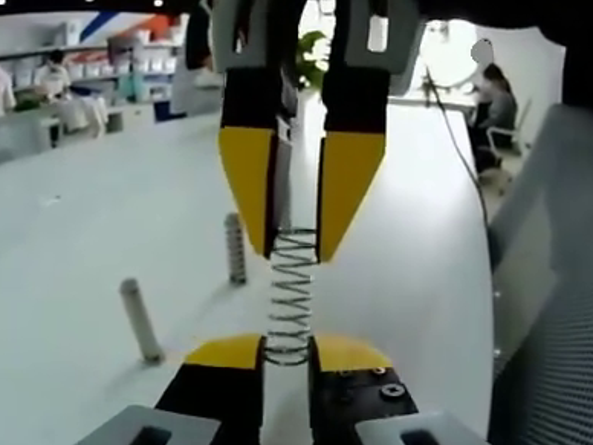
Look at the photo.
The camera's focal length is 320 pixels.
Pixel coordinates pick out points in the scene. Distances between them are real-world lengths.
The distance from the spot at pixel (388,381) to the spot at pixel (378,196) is 37.9 cm.
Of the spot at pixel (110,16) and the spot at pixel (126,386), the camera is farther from the spot at pixel (110,16).
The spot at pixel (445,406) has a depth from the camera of 14.4 cm.
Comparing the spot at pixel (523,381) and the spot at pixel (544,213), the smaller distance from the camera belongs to the spot at pixel (523,381).
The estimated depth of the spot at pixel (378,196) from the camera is 43.7 cm.
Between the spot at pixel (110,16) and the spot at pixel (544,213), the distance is 515.4 cm.
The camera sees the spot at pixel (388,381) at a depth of 7.8 cm.
